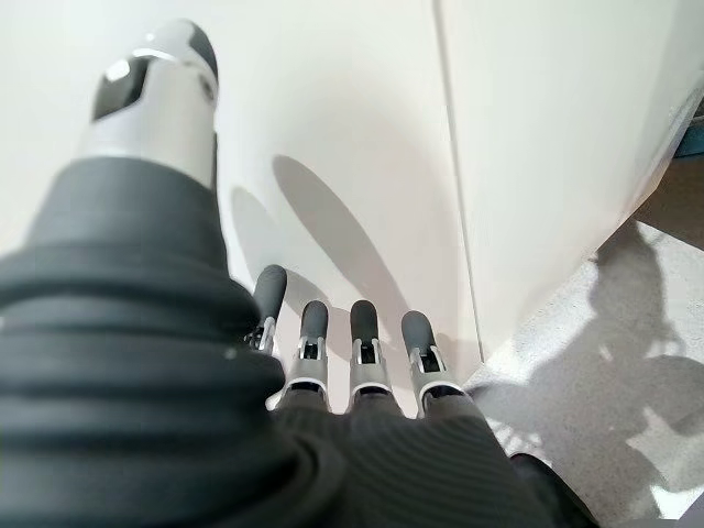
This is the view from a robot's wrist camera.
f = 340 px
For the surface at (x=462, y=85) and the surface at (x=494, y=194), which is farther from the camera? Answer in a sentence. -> Of the surface at (x=462, y=85) and the surface at (x=494, y=194), the one with the larger depth is the surface at (x=494, y=194).
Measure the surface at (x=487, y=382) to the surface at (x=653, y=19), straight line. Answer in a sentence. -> distance from the surface at (x=487, y=382) to the surface at (x=653, y=19) is roughly 0.477 metres
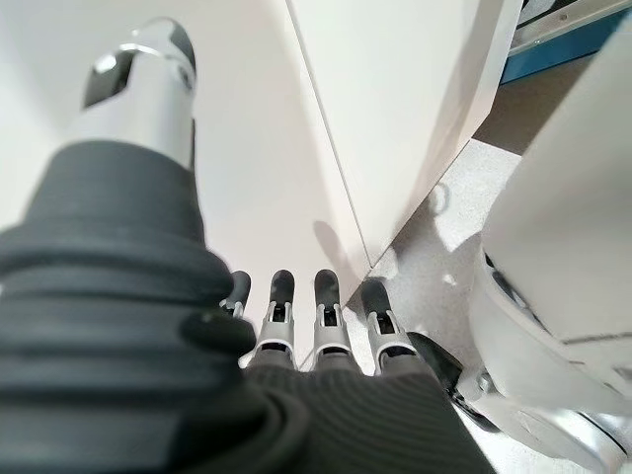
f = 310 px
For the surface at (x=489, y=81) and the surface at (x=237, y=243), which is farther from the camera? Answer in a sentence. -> Of the surface at (x=489, y=81) and the surface at (x=237, y=243), the one with the larger depth is the surface at (x=489, y=81).
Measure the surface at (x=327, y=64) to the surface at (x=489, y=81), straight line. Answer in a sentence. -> distance from the surface at (x=327, y=64) to the surface at (x=489, y=81) is roughly 0.430 metres
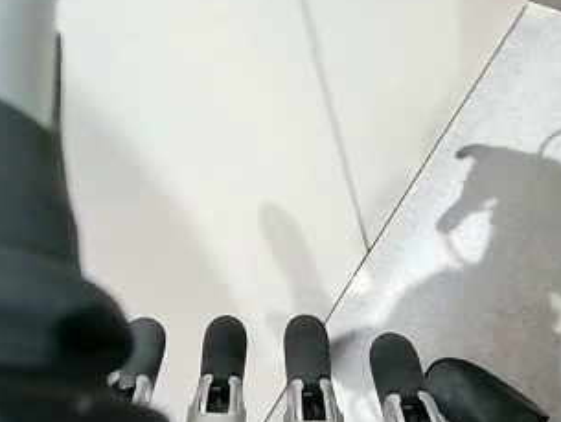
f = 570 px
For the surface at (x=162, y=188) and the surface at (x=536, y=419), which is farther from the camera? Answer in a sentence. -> Of the surface at (x=162, y=188) and the surface at (x=536, y=419), the one with the larger depth is the surface at (x=536, y=419).
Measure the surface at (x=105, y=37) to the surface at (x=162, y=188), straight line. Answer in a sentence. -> distance from the surface at (x=105, y=37) to the surface at (x=162, y=188) is roughly 0.078 metres
